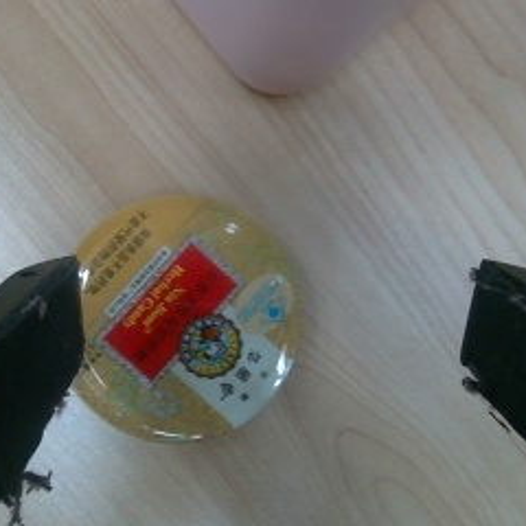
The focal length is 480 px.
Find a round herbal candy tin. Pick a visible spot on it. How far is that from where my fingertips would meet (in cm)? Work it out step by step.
Where the fingertips would meet: at (262, 290), depth ≈ 11.2 cm
Round herbal candy tin: at (191, 321), depth ≈ 13.5 cm
Ahead = object depth - fingertip depth = 13.5 - 11.2 = 2.3 cm
Right of the fingertips ≈ -1.8 cm
Down from the fingertips ≈ 1.0 cm
Total distance = √(ahead² + right² + down²) = √(2.3² + (-1.8)² + 1.0²) = 3.1 cm
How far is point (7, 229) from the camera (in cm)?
15.2
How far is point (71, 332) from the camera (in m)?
0.089
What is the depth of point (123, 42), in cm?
15.7
